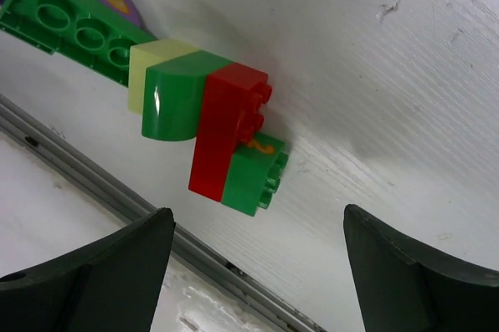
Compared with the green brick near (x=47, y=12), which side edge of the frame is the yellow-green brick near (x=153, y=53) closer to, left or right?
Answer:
Right.
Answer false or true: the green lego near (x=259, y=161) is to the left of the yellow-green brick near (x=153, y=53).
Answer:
False.
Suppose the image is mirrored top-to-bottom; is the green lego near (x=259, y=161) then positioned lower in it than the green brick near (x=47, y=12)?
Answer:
No.
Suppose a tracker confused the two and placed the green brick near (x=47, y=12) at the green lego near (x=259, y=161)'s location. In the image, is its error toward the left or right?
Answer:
Right.
